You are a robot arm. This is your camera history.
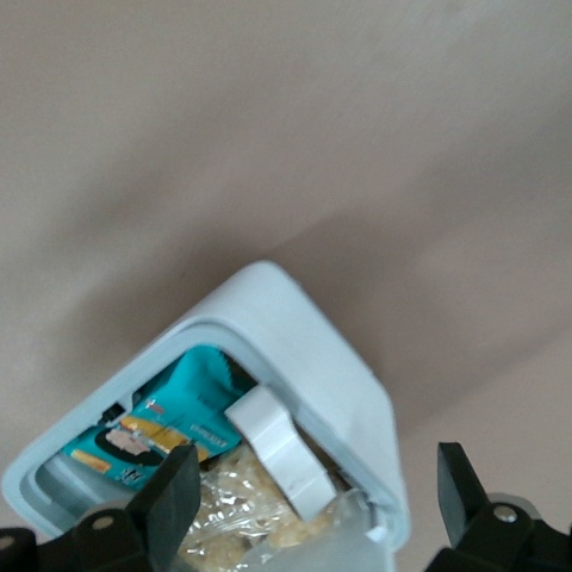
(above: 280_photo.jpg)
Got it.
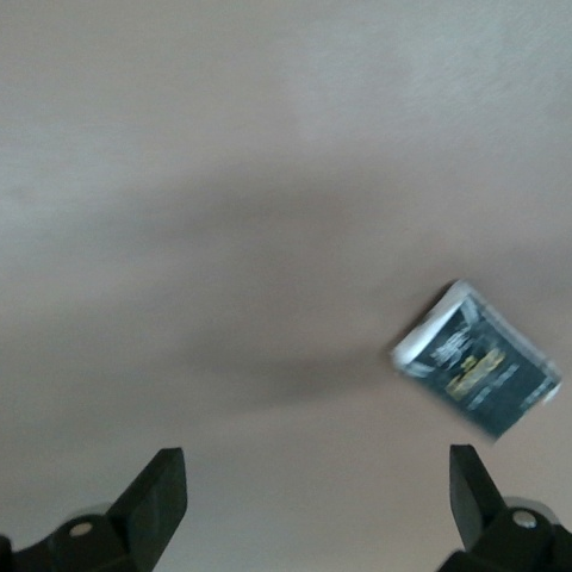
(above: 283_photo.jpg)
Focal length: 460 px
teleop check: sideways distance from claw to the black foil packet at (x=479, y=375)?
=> It's 84 millimetres right.
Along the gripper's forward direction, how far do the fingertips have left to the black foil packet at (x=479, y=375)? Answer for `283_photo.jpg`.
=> Something like 90 millimetres.
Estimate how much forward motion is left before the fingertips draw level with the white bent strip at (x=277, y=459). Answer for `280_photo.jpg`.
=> 17 millimetres in the pointing direction.
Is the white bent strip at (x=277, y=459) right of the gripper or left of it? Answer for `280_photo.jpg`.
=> Looks like left.
